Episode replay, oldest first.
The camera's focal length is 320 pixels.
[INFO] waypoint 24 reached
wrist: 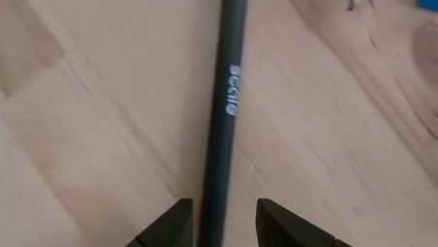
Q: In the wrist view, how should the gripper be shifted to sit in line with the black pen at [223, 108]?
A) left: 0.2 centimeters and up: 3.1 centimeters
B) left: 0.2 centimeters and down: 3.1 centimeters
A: A) left: 0.2 centimeters and up: 3.1 centimeters
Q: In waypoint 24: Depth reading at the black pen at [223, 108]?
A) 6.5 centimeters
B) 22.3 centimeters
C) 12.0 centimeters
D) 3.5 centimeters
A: C) 12.0 centimeters
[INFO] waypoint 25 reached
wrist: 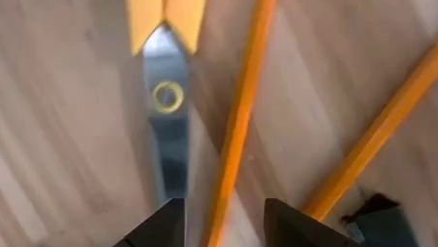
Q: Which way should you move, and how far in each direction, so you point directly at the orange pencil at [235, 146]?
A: Right: 0.2 centimeters and up: 1.9 centimeters
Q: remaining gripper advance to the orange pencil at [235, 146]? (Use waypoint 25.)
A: 1.1 centimeters
